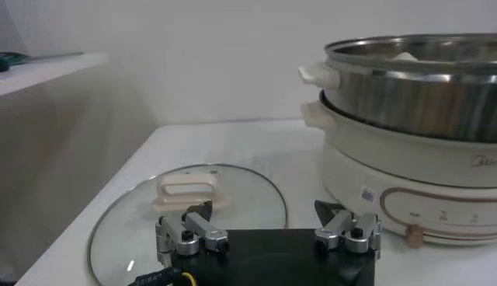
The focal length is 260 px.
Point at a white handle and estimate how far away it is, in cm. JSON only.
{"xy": [318, 74], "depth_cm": 32.6}
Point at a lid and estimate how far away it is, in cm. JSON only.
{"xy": [249, 207], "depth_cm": 39.8}
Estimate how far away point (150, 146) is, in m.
0.613
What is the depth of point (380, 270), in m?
0.291
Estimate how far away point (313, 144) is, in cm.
57.4
